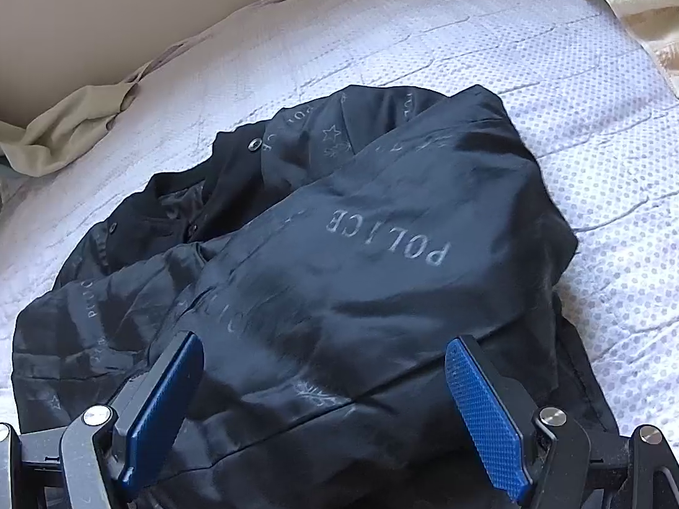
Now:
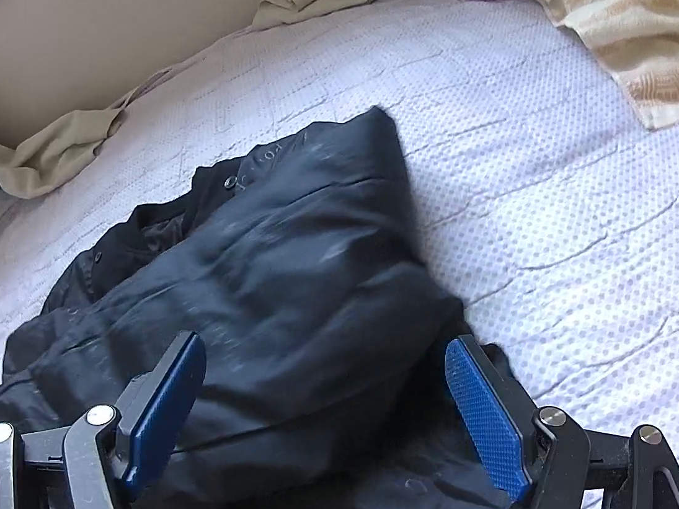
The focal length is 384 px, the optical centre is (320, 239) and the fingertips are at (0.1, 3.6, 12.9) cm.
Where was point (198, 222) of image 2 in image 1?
[219, 189]
